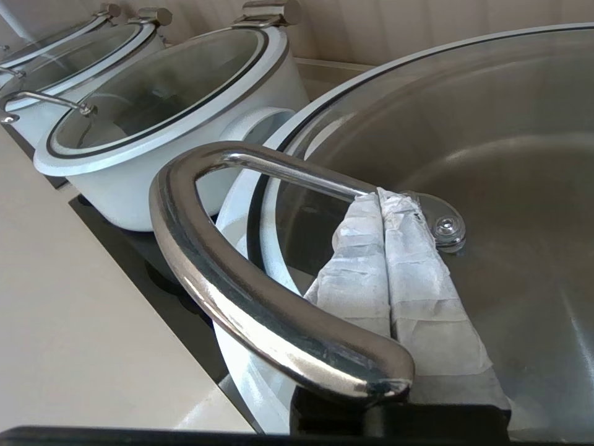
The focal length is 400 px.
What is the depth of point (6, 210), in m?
0.648
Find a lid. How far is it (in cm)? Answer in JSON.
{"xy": [186, 82], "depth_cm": 57.4}
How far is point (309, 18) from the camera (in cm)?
61.0
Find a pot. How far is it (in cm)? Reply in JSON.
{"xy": [213, 98], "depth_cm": 40.4}
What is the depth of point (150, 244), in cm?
46.8
